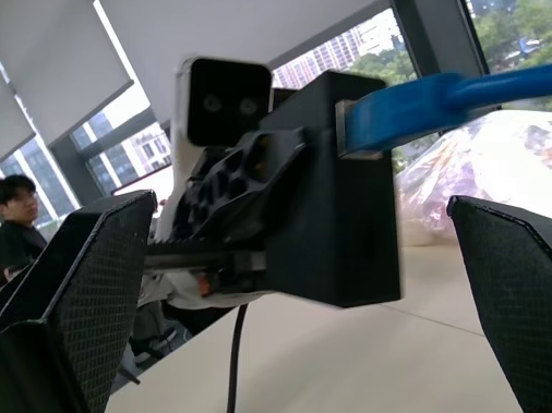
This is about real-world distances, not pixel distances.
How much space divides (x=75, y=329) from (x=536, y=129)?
55.7 centimetres

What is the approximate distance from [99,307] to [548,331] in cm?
7.4

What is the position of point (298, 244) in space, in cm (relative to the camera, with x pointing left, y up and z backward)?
(-0.6, -1.0, -11.5)

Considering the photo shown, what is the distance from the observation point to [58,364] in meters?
0.063

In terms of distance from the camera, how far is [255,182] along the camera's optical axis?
0.381 ft

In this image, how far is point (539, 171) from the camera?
1.457 ft

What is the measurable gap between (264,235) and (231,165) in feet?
0.079

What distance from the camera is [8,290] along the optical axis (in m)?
0.065

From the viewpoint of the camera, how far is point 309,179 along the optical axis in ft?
0.355

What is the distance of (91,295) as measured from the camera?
0.225 ft

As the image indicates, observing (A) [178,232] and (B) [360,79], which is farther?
(A) [178,232]

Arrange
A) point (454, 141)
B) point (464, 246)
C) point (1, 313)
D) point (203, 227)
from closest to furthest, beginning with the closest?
point (1, 313), point (464, 246), point (203, 227), point (454, 141)

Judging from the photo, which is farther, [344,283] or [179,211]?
[179,211]

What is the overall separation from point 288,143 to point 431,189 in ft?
1.459

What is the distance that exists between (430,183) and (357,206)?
1.475ft

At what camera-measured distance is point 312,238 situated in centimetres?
10.9

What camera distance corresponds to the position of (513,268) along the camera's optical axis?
81 millimetres

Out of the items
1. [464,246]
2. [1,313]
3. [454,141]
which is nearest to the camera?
[1,313]

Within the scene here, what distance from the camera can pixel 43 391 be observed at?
6.2cm

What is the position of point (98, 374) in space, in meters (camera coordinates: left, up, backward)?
(0.030, -0.028, -0.071)

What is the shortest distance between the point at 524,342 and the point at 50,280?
8.1cm

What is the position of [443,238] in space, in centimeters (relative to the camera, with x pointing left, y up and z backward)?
(-18.6, -3.5, -48.5)

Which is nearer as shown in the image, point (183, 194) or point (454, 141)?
point (183, 194)
